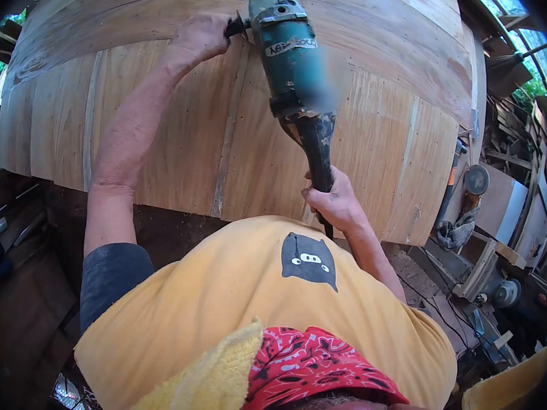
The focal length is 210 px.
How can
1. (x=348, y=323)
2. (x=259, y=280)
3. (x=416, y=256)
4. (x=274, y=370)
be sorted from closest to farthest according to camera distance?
(x=274, y=370)
(x=348, y=323)
(x=259, y=280)
(x=416, y=256)

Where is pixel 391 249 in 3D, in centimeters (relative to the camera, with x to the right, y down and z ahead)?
(98.0, 37.0, 151.5)

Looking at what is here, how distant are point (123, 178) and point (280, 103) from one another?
0.260 metres

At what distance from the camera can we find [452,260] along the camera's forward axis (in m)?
0.827

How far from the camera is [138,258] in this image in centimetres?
20.1

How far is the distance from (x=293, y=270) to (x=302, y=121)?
0.212m

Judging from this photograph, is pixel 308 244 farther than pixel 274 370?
Yes

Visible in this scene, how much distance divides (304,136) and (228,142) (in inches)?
7.29

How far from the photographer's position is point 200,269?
21.6 cm

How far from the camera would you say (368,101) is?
400 mm

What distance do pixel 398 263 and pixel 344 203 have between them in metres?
1.552

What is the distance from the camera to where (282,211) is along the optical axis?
477 millimetres

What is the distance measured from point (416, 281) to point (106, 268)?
2257 mm

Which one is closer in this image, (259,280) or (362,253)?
(259,280)

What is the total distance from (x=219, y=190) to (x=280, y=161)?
147 millimetres

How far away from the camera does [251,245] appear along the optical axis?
0.271 m

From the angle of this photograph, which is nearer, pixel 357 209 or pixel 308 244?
pixel 308 244

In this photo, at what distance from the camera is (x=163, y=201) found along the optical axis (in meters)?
0.460

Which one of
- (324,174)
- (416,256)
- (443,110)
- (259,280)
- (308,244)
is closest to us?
(259,280)

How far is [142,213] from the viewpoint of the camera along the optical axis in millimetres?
1311

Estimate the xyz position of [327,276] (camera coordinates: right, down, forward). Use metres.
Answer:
(0.063, 0.083, 0.230)

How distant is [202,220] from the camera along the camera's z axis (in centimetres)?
142.6

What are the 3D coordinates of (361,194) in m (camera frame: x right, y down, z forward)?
(0.210, -0.026, 0.473)
